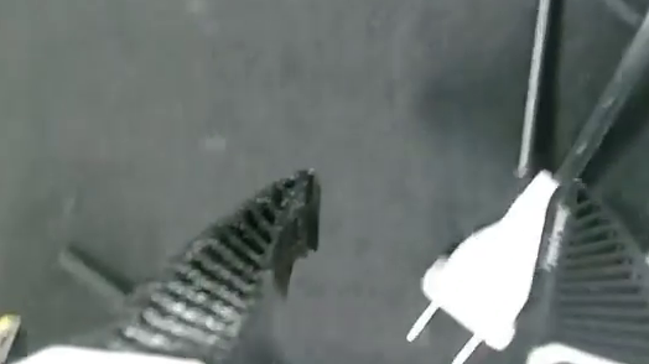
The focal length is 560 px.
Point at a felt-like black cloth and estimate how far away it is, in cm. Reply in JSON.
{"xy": [217, 8], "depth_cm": 16.6}
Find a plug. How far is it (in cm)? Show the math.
Location: (494, 274)
Endpoints: (450, 255), (530, 285)
Size in the image = sqrt((530 - 450)^2 + (285 - 255)^2) = 85 px
Actual size ≈ 2.0 cm
Depth = focal length * actual size / size in the image = 560 * 2.0 / 85 = 13.2 cm
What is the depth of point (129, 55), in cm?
18.1
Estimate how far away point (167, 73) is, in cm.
17.6
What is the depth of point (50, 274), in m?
0.207
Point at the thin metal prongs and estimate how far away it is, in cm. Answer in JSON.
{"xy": [466, 355], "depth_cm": 15.1}
